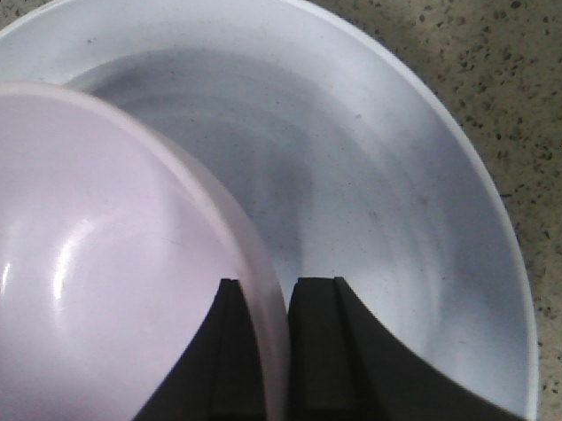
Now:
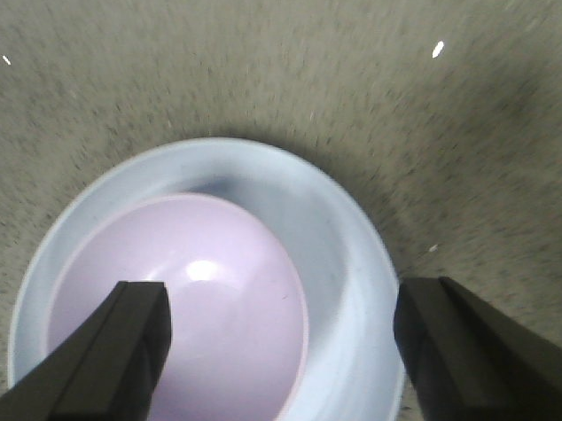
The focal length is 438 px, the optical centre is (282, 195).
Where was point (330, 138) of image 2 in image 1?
out of view
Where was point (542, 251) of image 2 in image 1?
out of view
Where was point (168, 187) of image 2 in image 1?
[84, 77]
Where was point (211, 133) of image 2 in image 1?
out of view
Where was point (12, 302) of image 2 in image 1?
out of view
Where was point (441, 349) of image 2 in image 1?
on the gripper
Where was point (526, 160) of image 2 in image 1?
out of view
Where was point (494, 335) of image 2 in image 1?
on the gripper
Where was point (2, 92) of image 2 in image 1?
out of view
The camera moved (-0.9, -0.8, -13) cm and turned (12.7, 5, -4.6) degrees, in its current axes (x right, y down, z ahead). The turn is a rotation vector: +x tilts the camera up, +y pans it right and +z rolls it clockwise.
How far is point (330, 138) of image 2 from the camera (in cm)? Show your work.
Same point in image 1: out of view, so can't triangulate
Depth ≈ 30.7 cm
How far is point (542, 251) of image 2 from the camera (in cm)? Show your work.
Same point in image 1: out of view, so can't triangulate
Depth ≈ 27.3 cm
